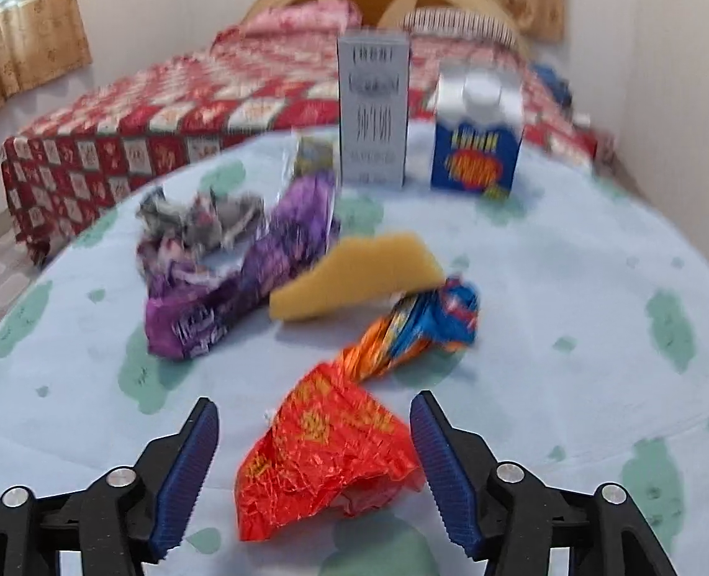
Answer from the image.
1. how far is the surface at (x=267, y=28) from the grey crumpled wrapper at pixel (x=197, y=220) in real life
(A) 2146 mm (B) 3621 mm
(A)
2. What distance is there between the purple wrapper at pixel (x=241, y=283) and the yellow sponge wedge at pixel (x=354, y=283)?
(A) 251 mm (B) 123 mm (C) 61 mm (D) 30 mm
(C)
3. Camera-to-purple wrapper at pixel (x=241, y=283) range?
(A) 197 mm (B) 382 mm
(A)
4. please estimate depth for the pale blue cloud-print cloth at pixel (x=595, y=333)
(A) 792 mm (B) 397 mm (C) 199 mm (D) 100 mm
(C)
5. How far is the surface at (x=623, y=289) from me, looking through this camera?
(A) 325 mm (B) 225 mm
(B)
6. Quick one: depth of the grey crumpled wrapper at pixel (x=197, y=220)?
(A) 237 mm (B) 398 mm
(A)
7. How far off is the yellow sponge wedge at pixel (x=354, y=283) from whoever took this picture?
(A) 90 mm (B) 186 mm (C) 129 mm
(B)
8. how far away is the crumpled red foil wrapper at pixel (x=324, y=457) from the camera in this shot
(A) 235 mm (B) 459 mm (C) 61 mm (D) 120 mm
(D)
